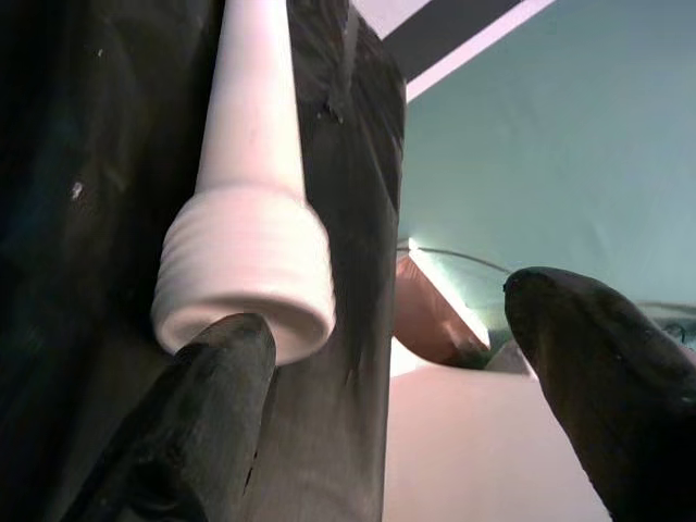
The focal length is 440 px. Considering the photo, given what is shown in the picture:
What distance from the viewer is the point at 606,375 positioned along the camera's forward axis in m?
0.07

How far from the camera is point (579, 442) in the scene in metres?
0.07

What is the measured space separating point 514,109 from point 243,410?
0.71 meters

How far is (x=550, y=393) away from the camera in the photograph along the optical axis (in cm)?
8.4

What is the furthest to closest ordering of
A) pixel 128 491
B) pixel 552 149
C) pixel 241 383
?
pixel 552 149
pixel 241 383
pixel 128 491

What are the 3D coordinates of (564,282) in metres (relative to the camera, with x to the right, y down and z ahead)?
(0.040, 0.005, 0.082)

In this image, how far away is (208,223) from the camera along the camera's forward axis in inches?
4.03

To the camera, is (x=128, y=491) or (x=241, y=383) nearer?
(x=128, y=491)

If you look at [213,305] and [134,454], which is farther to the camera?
[213,305]

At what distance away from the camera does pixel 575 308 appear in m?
0.07

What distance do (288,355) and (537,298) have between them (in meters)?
0.06

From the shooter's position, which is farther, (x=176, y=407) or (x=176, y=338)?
(x=176, y=338)

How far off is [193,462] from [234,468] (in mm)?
15

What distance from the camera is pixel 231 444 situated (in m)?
0.07

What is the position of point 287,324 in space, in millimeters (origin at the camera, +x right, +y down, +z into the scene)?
(-15, 17, 105)

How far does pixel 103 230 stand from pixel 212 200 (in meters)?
0.03

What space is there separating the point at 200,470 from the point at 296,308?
44mm

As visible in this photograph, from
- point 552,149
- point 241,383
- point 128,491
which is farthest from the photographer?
point 552,149

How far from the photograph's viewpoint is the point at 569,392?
0.248ft

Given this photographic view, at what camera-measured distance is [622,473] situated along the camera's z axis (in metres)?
0.07

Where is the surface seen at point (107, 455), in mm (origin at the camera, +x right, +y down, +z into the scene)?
(-34, 28, 61)

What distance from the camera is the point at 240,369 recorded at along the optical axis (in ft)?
0.26

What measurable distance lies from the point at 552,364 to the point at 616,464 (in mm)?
19
